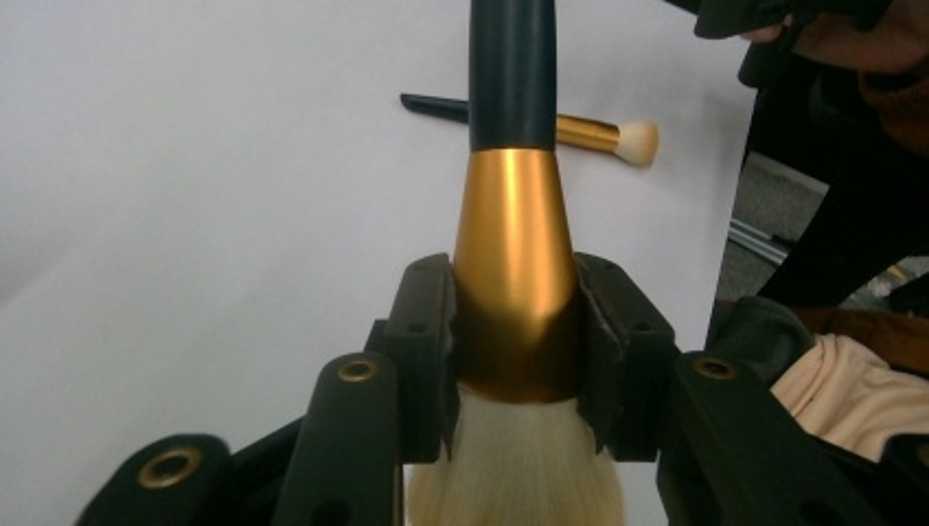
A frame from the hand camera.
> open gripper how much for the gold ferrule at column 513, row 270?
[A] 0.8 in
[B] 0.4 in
A
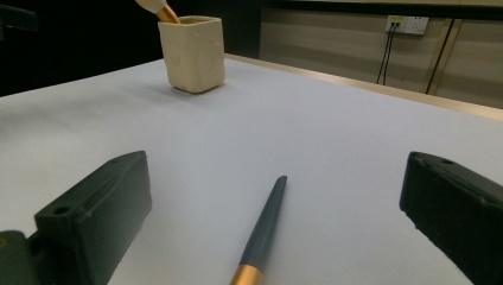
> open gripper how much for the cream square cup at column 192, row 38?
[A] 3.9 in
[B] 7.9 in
A
